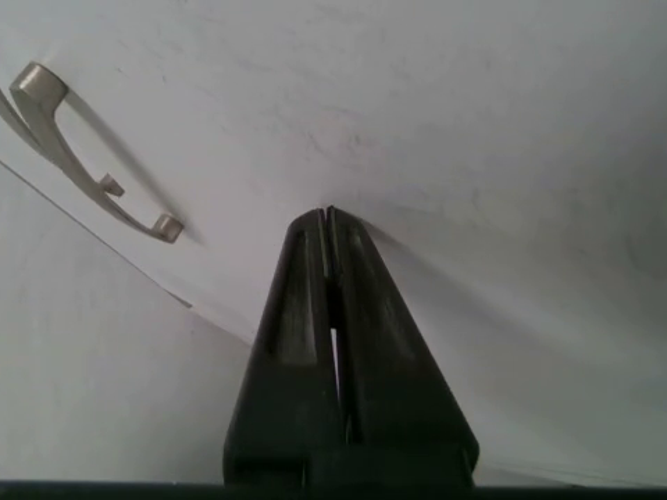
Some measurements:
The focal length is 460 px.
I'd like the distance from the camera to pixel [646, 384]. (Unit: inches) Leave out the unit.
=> 5.5
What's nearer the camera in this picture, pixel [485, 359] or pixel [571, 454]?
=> pixel [485, 359]
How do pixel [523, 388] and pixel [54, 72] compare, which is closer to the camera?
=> pixel [54, 72]
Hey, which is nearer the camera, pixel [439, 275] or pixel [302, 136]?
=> pixel [302, 136]
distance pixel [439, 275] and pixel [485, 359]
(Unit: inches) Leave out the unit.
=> 2.7
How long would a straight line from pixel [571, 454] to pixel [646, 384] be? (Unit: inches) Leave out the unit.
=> 5.9
